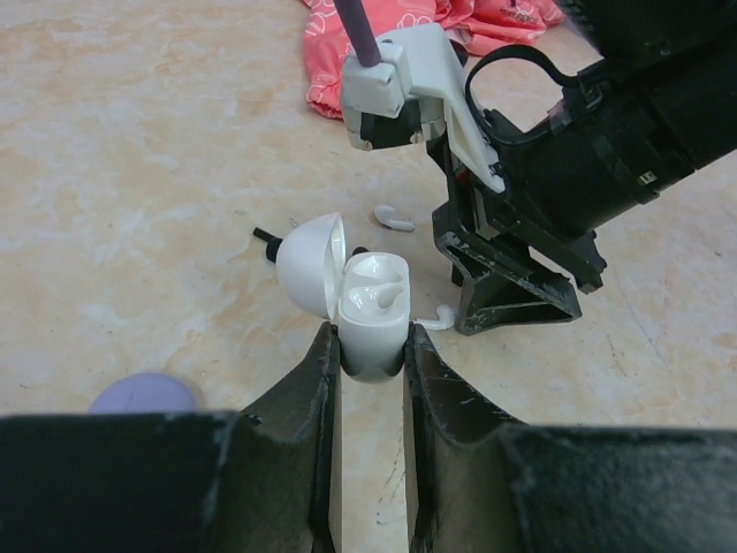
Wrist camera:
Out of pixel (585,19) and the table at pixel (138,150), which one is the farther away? the table at pixel (138,150)
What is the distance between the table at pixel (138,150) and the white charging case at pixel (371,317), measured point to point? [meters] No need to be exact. 0.30 m
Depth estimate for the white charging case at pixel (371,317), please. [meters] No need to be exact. 0.12 m
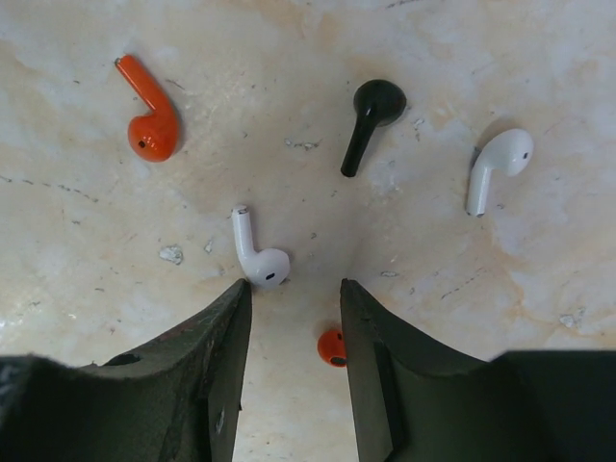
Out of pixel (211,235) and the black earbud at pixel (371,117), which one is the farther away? pixel (211,235)
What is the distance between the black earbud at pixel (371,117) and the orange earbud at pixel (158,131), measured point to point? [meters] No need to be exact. 0.07 m
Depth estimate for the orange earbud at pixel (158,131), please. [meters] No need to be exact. 0.12 m
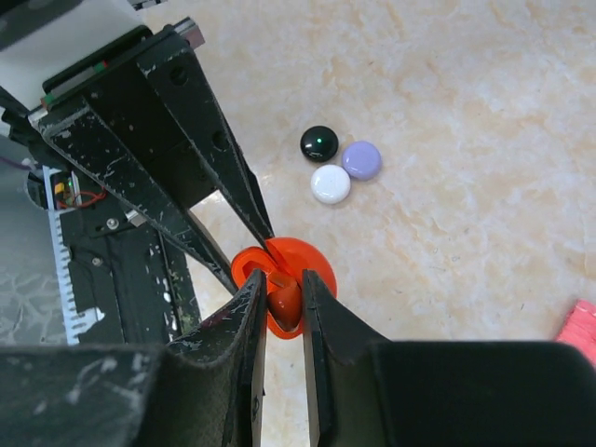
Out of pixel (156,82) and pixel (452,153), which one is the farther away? pixel (452,153)
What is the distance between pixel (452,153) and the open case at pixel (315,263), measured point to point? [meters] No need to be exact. 0.38 m
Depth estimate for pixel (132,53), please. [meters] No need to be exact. 0.14 m
